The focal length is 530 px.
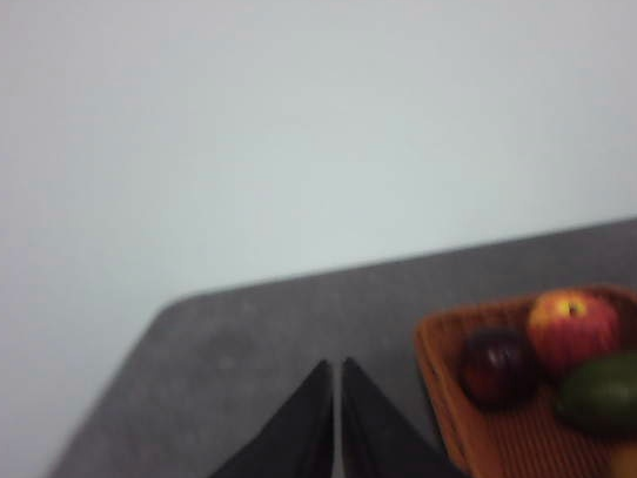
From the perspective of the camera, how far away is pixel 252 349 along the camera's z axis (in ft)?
1.999

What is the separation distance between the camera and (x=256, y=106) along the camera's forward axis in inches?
27.14

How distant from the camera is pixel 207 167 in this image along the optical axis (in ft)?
2.349

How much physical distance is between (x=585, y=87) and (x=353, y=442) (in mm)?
719

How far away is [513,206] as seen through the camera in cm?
74.0

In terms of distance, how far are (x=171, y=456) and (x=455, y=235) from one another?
475 millimetres

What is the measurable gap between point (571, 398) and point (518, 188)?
0.420m

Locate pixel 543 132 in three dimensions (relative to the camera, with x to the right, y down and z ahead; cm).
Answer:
(29.9, -14.2, 70.4)

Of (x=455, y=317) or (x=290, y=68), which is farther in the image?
(x=290, y=68)

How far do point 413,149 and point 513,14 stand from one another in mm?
200

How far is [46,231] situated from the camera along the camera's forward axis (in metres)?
0.744

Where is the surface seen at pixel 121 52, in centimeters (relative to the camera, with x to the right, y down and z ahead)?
(-23.9, -22.8, 66.7)

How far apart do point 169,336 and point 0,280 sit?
27.8cm

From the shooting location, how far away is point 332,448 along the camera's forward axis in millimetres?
113

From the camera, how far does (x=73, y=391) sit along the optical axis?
2.731 feet

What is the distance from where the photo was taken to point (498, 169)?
28.40 inches

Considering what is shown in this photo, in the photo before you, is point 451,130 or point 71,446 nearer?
point 71,446

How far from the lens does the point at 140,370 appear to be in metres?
0.614

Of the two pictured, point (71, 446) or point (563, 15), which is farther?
point (563, 15)

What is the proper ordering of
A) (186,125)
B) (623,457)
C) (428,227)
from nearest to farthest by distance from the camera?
(623,457) < (186,125) < (428,227)

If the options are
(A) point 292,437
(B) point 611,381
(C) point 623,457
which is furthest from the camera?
(B) point 611,381

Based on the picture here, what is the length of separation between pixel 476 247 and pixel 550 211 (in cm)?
11.3

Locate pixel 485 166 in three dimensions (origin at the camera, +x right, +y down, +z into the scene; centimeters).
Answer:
(22.7, -9.9, 71.9)
